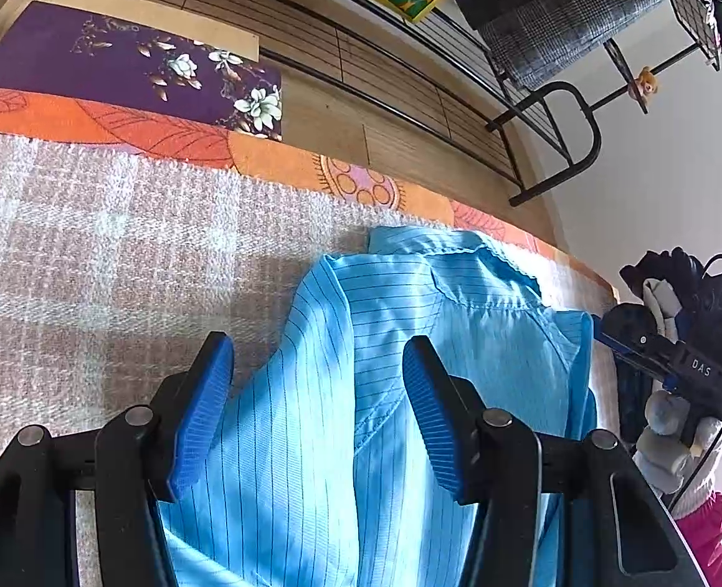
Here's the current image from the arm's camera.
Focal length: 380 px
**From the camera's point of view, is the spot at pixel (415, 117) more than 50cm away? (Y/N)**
Y

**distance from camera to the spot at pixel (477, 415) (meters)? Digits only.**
0.092

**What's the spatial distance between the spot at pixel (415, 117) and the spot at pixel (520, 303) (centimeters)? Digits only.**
85.2

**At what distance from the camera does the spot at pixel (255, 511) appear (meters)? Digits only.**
0.111

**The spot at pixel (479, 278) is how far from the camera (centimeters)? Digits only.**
22.8

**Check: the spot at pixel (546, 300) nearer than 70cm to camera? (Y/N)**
Y

